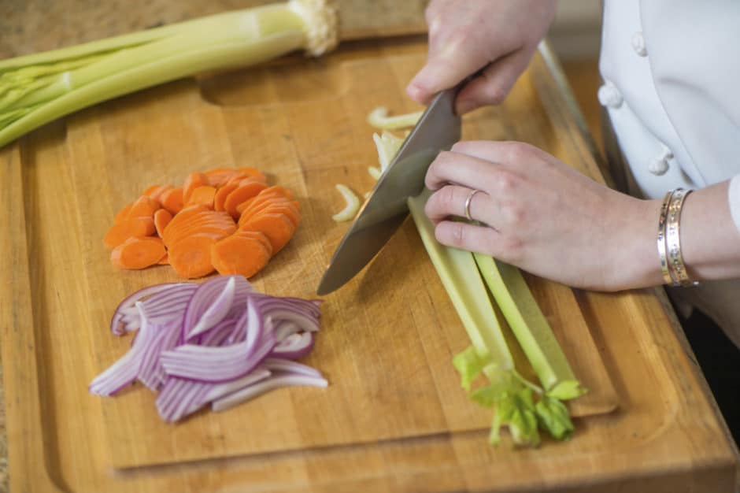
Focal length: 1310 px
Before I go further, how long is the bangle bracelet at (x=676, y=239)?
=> 67 mm
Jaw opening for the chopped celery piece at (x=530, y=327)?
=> 26 mm
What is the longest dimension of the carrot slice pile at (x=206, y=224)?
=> 154 mm
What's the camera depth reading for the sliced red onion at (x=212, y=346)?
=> 928 mm
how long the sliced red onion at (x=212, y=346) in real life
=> 160 mm
